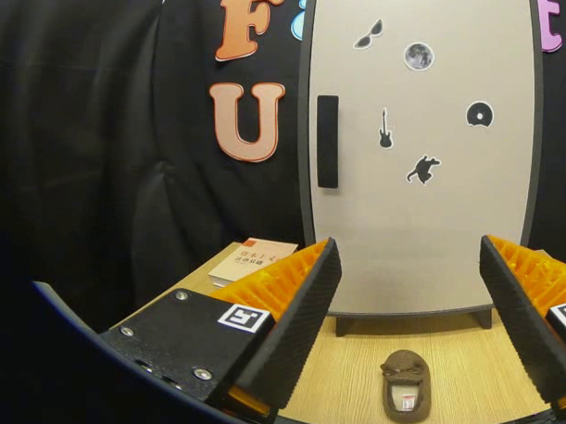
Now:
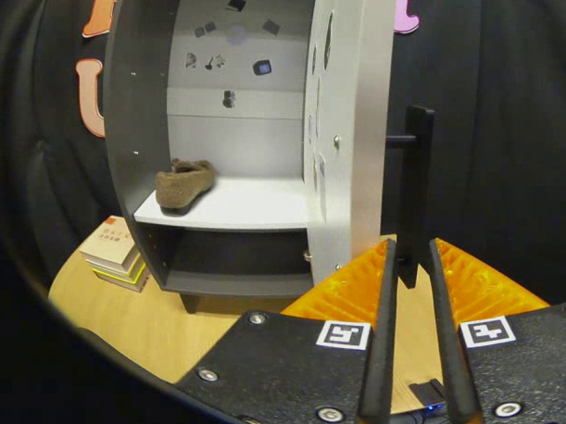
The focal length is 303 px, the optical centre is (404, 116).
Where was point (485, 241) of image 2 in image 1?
out of view
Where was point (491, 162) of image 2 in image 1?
out of view
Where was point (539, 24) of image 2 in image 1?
out of view
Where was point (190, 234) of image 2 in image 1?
hidden
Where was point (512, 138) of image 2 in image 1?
out of view
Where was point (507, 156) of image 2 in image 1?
out of view
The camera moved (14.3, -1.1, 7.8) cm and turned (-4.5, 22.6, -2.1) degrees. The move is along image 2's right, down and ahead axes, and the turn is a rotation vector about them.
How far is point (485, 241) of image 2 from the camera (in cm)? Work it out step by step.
Match in image 1: out of view, so can't triangulate
Estimated depth: about 120.1 cm
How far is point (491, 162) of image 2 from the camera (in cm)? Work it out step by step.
Match in image 1: out of view, so can't triangulate
Estimated depth: about 121.6 cm
